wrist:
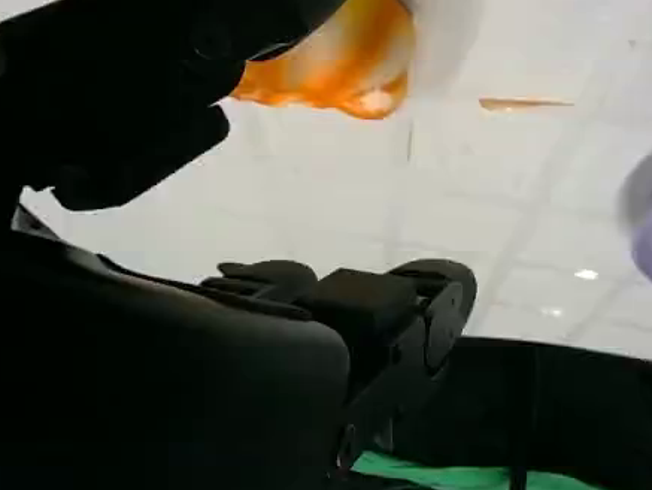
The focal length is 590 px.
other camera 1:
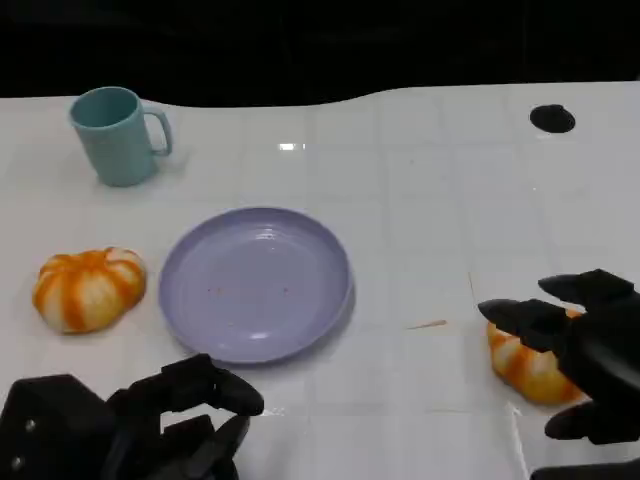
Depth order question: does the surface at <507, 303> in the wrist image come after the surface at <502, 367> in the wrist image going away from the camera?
no
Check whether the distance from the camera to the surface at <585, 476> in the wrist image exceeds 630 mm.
yes
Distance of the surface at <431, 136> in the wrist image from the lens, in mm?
309
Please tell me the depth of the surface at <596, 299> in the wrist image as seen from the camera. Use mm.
439
